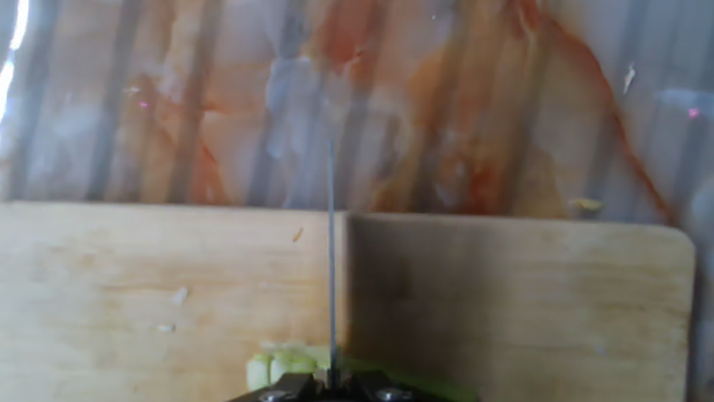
What distance is the spot at (x=482, y=26) from the camera at?
Approx. 29.5 centimeters.

What distance is the spot at (x=35, y=47) from the camera at?
Approx. 30.1 centimeters.

What distance is the spot at (x=497, y=379) from the camera at?
Approx. 28.4 centimeters.

What distance is the spot at (x=613, y=378) from the camera at?
Approx. 28.2 centimeters.

What distance is the spot at (x=566, y=20) from the camera at?
Approx. 29.4 centimeters.

What distance is the spot at (x=568, y=220) from the camera at?
Approx. 29.7 centimeters.

What's the z-distance of the spot at (x=543, y=113) from the camera?
Approx. 29.6 centimeters.

how far the spot at (x=566, y=20) from the spot at (x=543, y=113)
Approx. 4.5 centimeters.

